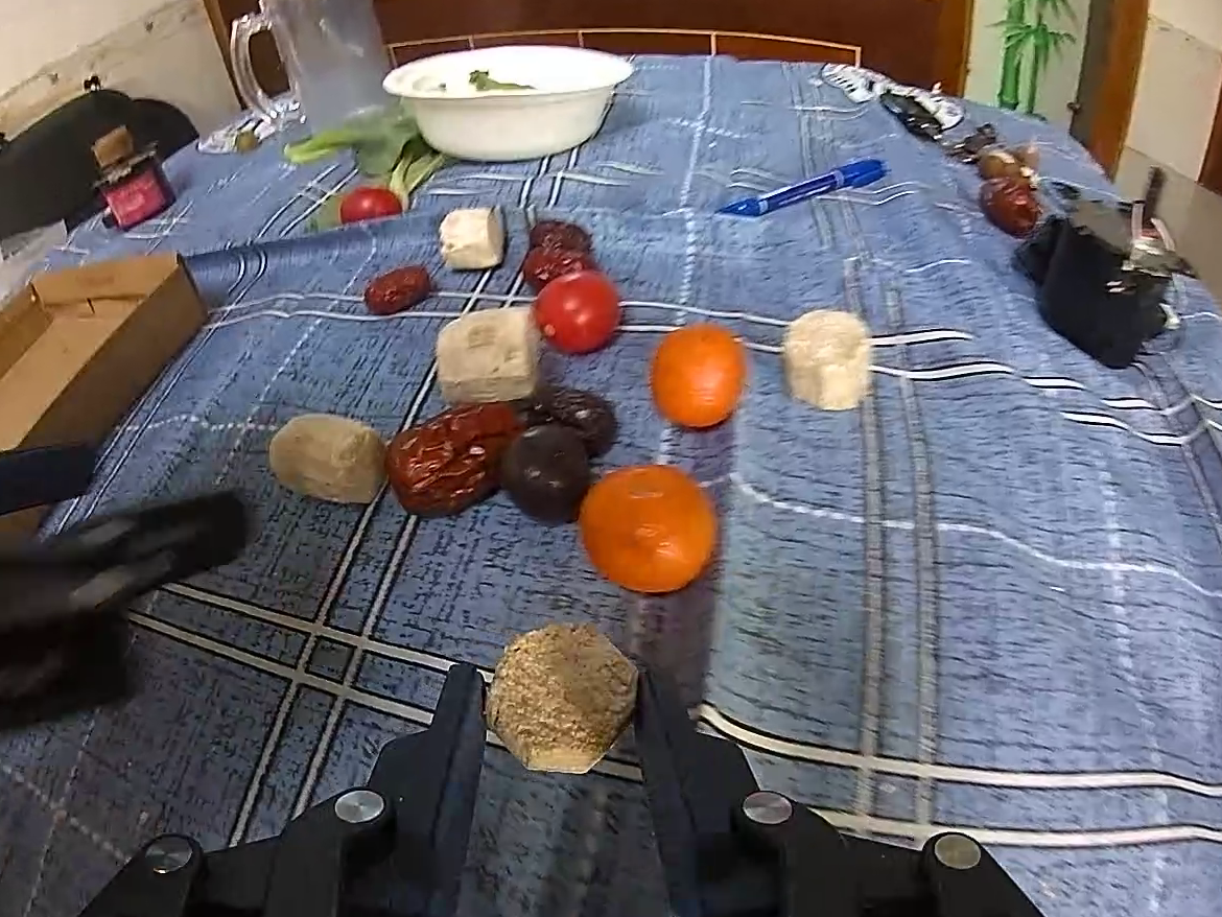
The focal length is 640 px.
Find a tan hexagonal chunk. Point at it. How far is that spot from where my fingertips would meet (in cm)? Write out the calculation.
Where the fingertips would meet: pixel (558, 693), depth ≈ 12.9 cm
Tan hexagonal chunk: pixel (561, 711), depth ≈ 11.3 cm
Ahead = object depth − fingertip depth = 11.3 − 12.9 = -1.6 cm
Right of the fingertips ≈ 0.0 cm
Down from the fingertips ≈ -0.1 cm
Total distance = √(ahead² + right² + down²) = √((-1.6)² + 0.0² + (-0.1)²) = 1.6 cm
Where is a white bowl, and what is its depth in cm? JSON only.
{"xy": [509, 100], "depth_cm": 29.3}
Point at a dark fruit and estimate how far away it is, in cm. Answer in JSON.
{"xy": [545, 473], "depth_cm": 17.2}
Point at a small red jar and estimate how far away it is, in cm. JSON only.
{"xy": [136, 189], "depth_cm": 40.3}
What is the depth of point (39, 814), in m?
0.14
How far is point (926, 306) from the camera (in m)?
0.22
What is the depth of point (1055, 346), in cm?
19.8
